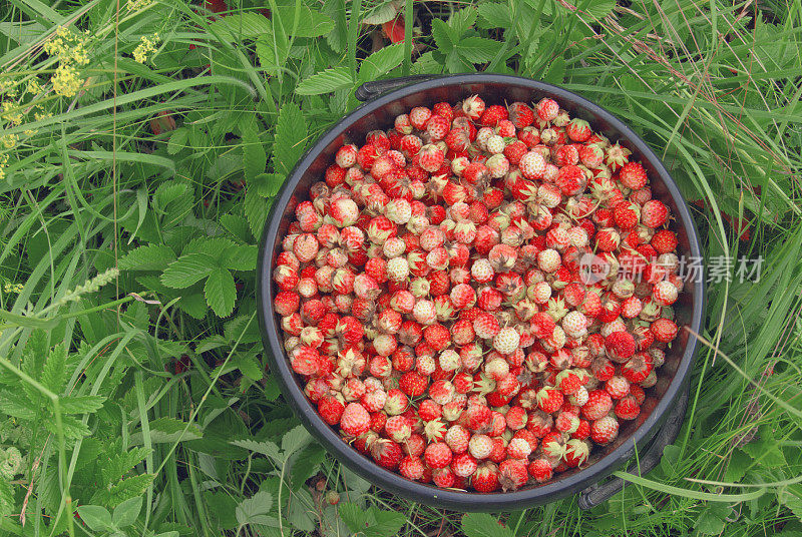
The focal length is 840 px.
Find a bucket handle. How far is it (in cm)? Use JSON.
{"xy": [644, 458], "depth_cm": 44.0}
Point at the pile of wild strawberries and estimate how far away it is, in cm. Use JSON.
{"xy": [480, 294], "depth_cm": 42.3}
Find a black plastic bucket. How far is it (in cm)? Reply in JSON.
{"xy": [658, 396], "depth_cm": 41.6}
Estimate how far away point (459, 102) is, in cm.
45.0
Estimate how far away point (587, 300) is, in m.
0.42
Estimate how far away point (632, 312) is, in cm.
42.2
